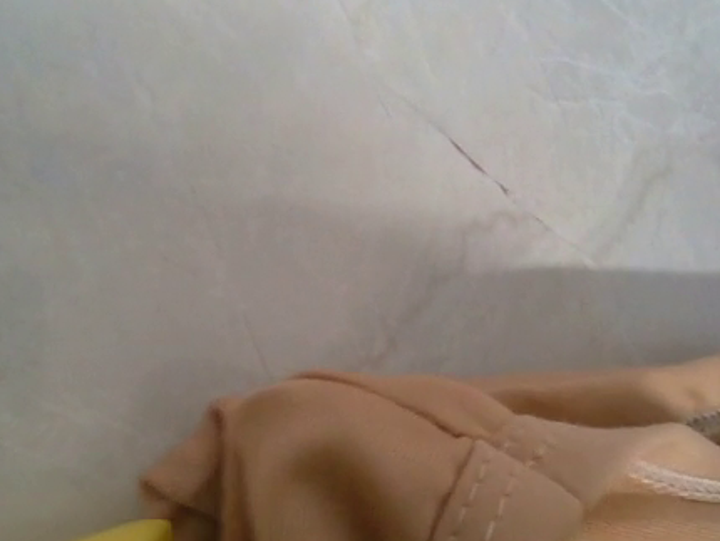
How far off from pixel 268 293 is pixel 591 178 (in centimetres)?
8.7

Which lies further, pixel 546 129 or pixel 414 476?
pixel 546 129

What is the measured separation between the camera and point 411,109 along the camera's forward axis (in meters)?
0.128

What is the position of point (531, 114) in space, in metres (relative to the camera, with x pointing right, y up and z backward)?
(0.037, 0.034, -0.147)

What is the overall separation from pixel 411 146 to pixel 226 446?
0.220 feet

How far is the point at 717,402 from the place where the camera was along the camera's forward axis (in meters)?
0.134

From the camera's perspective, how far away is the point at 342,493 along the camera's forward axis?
0.250ft

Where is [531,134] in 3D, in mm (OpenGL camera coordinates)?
(37, 29, -147)

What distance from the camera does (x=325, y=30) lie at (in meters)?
0.119

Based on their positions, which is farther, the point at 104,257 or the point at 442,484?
the point at 104,257

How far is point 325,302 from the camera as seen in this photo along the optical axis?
11.4 centimetres

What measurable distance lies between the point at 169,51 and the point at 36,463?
2.54 inches

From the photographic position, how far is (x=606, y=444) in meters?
0.083

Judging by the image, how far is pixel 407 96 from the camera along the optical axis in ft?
0.420

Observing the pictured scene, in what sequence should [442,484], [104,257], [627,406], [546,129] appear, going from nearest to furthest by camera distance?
[442,484] → [104,257] → [627,406] → [546,129]

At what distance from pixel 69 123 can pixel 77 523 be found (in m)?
0.057

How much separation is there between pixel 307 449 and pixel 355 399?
10mm

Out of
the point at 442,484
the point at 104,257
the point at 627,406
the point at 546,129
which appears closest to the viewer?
the point at 442,484

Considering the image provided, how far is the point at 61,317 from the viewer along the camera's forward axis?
0.293 ft

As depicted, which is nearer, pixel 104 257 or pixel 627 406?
pixel 104 257

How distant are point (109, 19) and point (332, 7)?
0.133ft

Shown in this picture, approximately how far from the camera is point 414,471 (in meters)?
0.074

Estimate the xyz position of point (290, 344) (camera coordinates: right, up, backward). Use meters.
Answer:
(-0.012, -0.012, -0.109)
